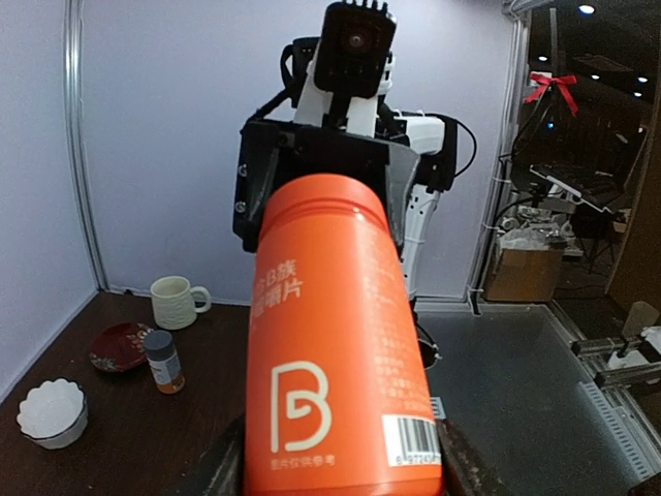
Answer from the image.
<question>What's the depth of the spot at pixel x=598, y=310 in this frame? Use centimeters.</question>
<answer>About 220.5 cm.</answer>
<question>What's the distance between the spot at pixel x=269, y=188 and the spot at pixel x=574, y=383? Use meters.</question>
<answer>About 0.743 m.</answer>
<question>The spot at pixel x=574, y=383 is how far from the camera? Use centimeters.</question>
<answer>About 58.5 cm.</answer>
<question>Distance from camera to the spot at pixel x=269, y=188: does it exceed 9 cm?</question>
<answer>Yes.</answer>
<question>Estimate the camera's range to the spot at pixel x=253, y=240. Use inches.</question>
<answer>About 5.4 in.</answer>
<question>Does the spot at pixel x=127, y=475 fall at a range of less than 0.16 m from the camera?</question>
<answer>No.</answer>
